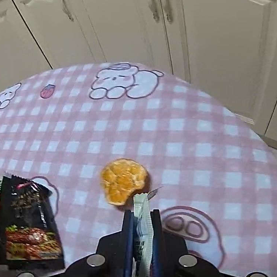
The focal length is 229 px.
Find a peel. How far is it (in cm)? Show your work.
Position in the image: (126, 181)
Opposite edges: (104, 193), (143, 167)
Apparent size = sqrt((143 - 104)**2 + (193 - 167)**2) = 47 px
True size ~ 3.6 cm
Depth = focal length * true size / apparent size = 229 * 3.6 / 47 = 17.5 cm
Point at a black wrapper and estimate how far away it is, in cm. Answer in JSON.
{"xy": [30, 224], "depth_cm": 16.3}
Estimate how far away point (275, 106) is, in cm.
69.3
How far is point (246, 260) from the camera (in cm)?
13.2
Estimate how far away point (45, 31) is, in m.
0.945
